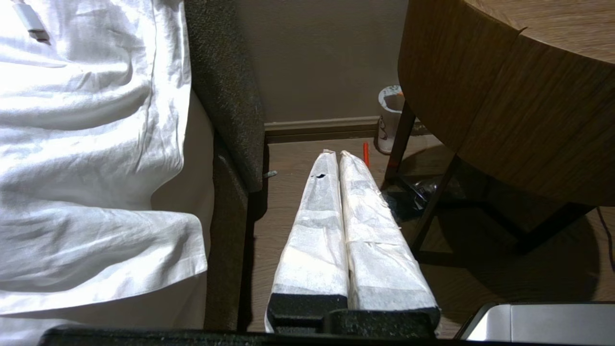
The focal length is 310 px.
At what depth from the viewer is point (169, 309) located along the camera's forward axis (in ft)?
1.053

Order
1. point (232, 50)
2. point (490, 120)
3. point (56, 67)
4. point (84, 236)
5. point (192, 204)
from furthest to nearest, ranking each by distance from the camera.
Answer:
point (232, 50) > point (192, 204) > point (490, 120) > point (56, 67) > point (84, 236)

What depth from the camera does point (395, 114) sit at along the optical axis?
0.799m

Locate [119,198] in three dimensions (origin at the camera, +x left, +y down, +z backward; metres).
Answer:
(0.145, 0.016, -0.241)

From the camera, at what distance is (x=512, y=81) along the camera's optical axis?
0.267m

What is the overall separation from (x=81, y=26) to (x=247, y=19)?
0.453 meters

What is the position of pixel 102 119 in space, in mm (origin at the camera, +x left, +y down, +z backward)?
(165, -47, -249)

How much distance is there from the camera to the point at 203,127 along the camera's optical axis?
48.5cm

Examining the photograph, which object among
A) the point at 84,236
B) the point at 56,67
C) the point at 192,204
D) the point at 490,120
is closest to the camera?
the point at 84,236

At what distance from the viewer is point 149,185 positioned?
26.7 cm

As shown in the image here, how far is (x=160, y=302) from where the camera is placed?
11.98 inches

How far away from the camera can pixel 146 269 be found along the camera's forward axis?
228mm

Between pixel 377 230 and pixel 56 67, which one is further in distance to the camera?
pixel 56 67

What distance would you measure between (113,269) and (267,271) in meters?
0.562

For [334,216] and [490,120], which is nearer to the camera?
[334,216]

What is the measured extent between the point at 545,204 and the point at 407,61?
0.648 m

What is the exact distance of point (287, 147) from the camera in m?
0.995

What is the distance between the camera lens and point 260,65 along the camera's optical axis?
0.767m

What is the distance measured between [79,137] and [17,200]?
64 mm

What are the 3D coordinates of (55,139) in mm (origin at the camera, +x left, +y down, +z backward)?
(174, -26, -214)

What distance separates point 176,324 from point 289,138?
0.725m

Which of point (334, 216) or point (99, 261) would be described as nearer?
point (334, 216)

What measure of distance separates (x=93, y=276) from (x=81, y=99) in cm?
13.4
